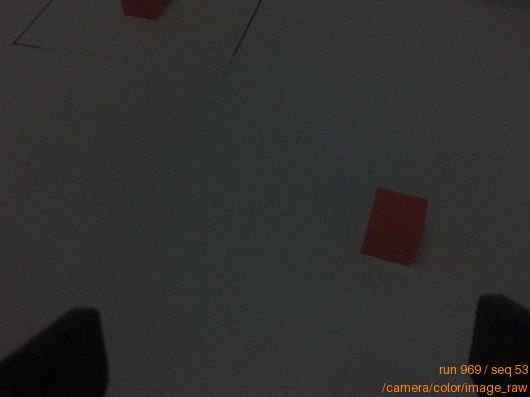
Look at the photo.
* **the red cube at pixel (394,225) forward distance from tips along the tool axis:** 24.8 centimeters.
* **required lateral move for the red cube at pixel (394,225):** Right.
